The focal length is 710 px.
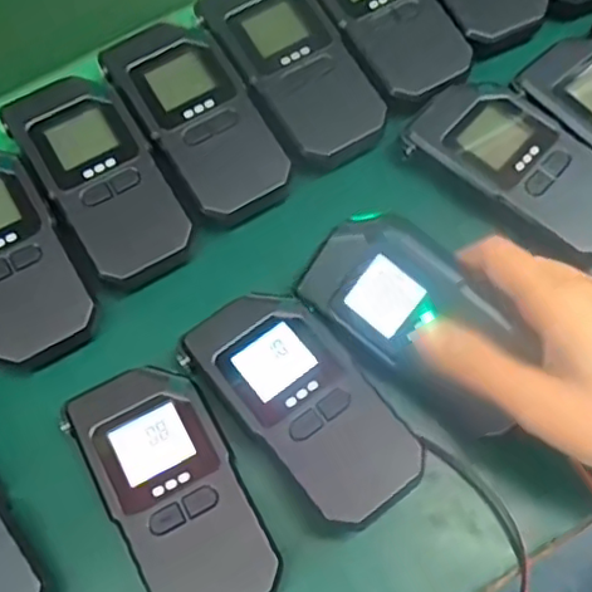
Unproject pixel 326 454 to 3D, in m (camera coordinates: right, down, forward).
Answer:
(0.013, 0.068, 0.302)

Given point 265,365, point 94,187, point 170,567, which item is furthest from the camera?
point 94,187

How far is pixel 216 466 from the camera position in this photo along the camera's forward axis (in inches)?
11.91

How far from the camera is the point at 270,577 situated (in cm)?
28.1

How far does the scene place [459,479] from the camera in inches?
12.80

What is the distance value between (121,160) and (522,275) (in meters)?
0.202

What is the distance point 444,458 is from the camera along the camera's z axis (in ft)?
1.076

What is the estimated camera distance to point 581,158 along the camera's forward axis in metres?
0.364

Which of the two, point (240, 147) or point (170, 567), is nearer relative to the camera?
point (170, 567)

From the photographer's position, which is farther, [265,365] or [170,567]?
[265,365]

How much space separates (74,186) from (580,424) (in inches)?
10.05

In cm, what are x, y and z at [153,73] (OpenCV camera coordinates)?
(-7.4, -11.6, 38.0)

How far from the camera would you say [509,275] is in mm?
301

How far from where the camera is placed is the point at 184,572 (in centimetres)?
28.4

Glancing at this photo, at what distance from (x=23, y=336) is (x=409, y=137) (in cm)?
21.5

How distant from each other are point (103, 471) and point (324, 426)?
0.323 ft

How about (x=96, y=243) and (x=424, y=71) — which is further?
(x=424, y=71)

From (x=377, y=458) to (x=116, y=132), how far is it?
208 millimetres

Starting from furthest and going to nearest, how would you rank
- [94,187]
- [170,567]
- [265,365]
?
[94,187] → [265,365] → [170,567]

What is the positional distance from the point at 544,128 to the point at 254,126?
0.485 ft

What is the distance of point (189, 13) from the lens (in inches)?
15.69

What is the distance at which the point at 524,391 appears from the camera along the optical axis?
0.923 feet

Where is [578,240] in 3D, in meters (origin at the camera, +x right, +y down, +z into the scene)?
(0.136, -0.026, 0.347)
